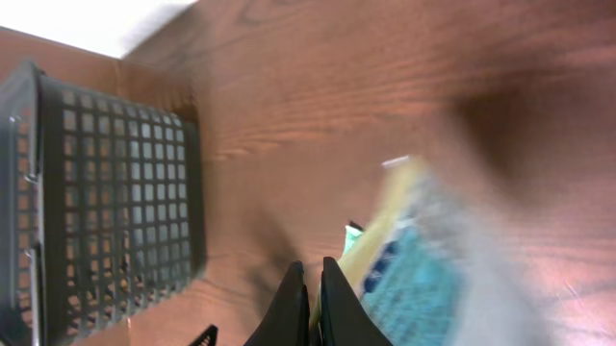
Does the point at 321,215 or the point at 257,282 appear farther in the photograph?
the point at 257,282

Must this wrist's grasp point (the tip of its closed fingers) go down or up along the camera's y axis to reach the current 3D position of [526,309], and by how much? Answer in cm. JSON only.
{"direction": "down", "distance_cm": 10.5}

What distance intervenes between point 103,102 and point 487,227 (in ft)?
1.81

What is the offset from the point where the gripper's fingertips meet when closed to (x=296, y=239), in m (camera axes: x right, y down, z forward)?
(-0.013, 0.072, 0.395)

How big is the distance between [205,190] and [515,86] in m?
0.53

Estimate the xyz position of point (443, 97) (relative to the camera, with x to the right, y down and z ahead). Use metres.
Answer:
(0.161, -0.087, 0.364)

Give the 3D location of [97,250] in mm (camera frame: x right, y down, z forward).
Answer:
(-300, 114, 448)

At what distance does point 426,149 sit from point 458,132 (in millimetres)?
39

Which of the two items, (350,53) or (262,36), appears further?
(262,36)

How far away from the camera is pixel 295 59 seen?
0.49 metres

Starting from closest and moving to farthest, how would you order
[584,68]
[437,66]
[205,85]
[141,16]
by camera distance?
[584,68], [437,66], [205,85], [141,16]

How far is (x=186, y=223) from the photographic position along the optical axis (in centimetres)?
58.5

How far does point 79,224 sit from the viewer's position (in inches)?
16.93

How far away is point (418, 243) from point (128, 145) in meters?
0.46

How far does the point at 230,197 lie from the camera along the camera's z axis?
0.58 meters

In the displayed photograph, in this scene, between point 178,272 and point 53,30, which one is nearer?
point 178,272

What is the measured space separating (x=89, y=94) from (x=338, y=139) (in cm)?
37.7

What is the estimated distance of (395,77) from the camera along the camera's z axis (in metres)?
0.40

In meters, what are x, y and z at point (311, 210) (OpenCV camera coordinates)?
(0.009, 0.058, 0.473)

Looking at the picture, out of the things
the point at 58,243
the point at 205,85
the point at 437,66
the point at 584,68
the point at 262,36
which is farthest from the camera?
the point at 205,85

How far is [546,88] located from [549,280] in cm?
18.8

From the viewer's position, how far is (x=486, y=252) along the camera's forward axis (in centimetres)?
33.5

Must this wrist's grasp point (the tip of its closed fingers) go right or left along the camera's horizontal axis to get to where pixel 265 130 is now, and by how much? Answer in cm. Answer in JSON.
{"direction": "left", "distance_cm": 6.8}

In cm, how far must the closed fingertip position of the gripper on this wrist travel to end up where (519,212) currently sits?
31.3

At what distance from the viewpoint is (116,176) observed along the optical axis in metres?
0.48

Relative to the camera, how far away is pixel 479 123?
0.34 m

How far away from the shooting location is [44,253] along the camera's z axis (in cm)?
38.6
